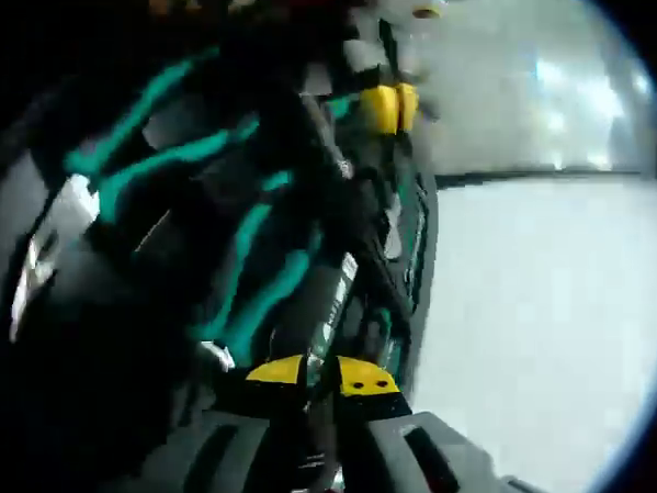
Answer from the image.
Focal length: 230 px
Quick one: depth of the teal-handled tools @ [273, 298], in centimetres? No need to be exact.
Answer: 11 centimetres
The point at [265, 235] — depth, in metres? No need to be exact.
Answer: 0.11 metres
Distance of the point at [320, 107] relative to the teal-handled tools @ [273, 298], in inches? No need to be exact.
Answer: 6 inches
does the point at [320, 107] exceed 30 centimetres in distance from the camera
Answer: no
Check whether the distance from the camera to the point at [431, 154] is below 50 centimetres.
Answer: no
